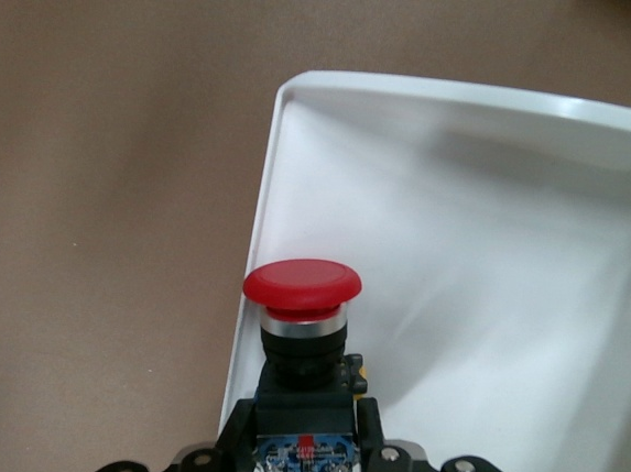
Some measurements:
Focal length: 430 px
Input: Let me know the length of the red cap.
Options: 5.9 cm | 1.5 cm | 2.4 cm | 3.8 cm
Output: 3.8 cm
